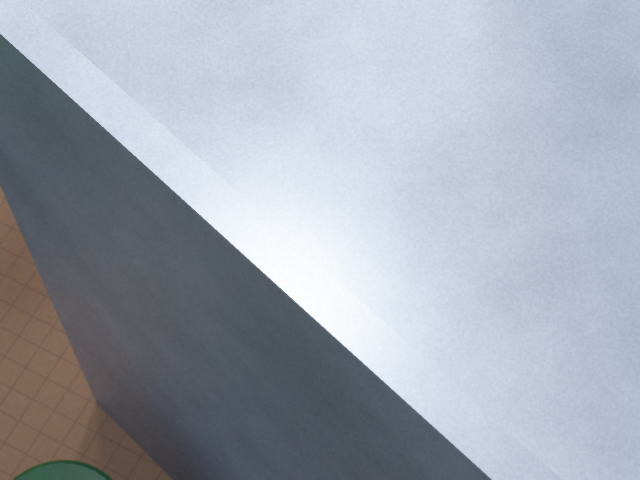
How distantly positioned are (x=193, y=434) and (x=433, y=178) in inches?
9.46

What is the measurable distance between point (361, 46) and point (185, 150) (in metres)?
0.053

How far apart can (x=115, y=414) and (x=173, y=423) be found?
0.390 ft

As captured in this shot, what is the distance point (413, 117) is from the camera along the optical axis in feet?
1.079

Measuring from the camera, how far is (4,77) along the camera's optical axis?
1.204 feet

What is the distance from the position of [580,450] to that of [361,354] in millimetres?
52

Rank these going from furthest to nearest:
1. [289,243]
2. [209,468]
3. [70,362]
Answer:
[70,362], [209,468], [289,243]

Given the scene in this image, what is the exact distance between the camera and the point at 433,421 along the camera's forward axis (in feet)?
0.961

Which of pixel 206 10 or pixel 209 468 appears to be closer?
pixel 206 10

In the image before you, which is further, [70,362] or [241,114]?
[70,362]

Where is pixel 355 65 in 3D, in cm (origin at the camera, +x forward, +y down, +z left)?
(33.6, -4.4, -0.9)

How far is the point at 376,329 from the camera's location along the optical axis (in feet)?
0.994

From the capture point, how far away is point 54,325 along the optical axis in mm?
701

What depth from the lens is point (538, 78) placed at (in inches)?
13.15

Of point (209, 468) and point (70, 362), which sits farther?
point (70, 362)

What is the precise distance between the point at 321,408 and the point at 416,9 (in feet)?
0.352

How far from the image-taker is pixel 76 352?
615 millimetres

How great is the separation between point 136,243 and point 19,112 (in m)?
0.050

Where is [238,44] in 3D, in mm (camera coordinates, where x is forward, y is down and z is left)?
(339, -50, 21)

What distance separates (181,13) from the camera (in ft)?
1.126

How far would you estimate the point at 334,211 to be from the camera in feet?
1.040

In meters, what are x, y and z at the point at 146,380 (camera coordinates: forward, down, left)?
(0.526, 0.055, 0.068)

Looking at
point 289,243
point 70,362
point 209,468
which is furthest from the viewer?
point 70,362
